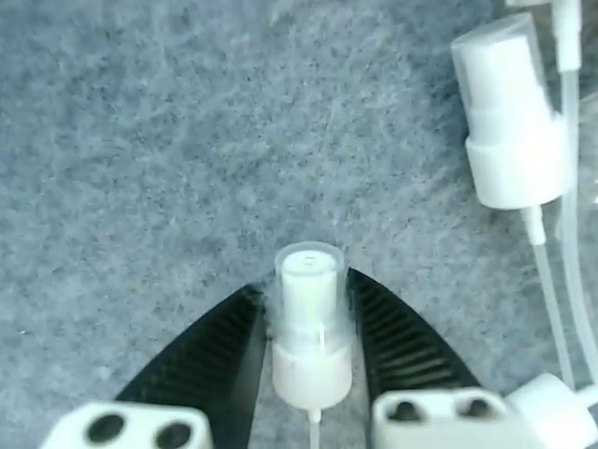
Is the spot at pixel <12, 402> nearer to the camera than the spot at pixel <327, 308>, or the other way round?
A. the spot at pixel <12, 402> B. the spot at pixel <327, 308>
B
Can you tell if the spot at pixel <253, 56> is more than 0.3 meters away from the camera?
A. No B. Yes
A
Work out how far the spot at pixel <234, 264> is from the camera's viewpoint.
A. 0.051 meters B. 0.133 meters C. 0.083 meters D. 0.215 meters
B
In this picture, how far from the camera is the spot at pixel <258, 106>?
A. 0.116 meters B. 0.074 meters
A
Estimate the camera's range to the spot at pixel <436, 299>.
A. 0.135 meters B. 0.069 meters
A
